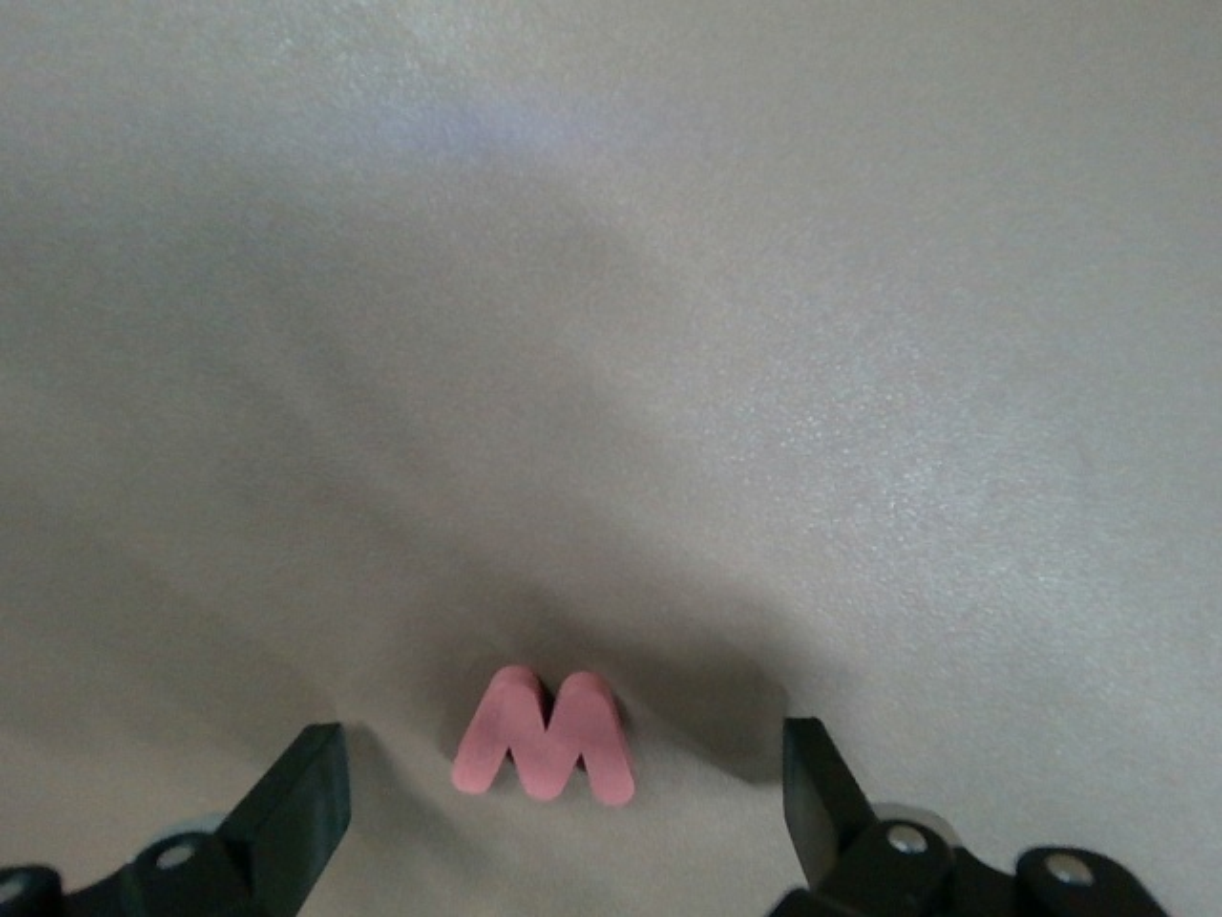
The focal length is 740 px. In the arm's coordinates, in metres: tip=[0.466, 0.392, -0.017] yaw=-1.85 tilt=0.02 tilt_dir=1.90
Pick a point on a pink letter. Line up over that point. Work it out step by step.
Pink letter: pixel (583, 730)
Going straight down, the gripper lands at: (566, 730)
Error right in the picture ~ 0.004 m
Error up in the picture ~ 0.011 m
Picture right, in the arm's axes = (cos(yaw), sin(yaw)) = (cos(-1.85), sin(-1.85)) = (-0.276, -0.961)
Picture up, in the arm's axes = (-sin(yaw), cos(yaw)) = (0.961, -0.276)
Move = error right * picture right + error up * picture up = 0.004 * (-0.276, -0.961) + 0.011 * (0.961, -0.276) = (0.009, -0.007) m
Goal = tip + move = (0.466, 0.392) + (0.009, -0.007) = (0.475, 0.385) m
Distance to move = sqrt(0.009**2 + (-0.007)**2) = 0.011 m
Lined up to begin with (within 0.02 m)? 0.011 < 0.02, so yes
